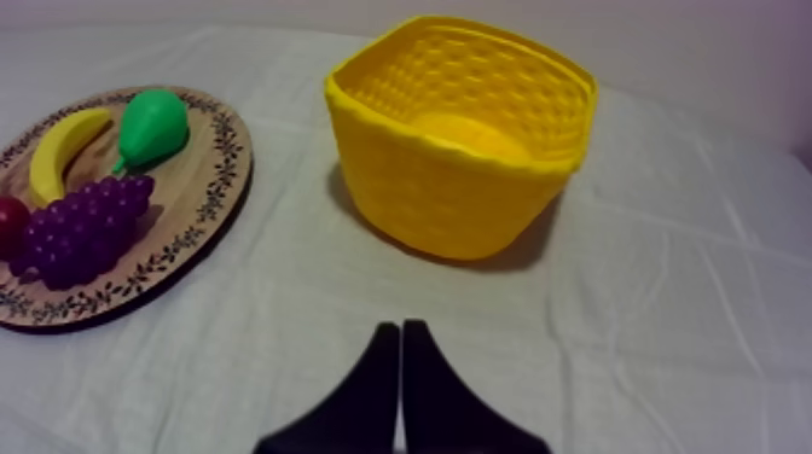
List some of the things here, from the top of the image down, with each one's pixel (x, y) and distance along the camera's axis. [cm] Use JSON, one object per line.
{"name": "green toy pear", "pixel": [154, 126], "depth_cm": 34.8}
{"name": "yellow plastic basket", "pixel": [453, 135], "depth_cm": 46.2}
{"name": "yellow toy banana", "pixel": [58, 146], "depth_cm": 33.0}
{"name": "round wooden plate", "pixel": [197, 188], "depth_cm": 34.8}
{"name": "purple grape bunch", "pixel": [81, 236], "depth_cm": 25.7}

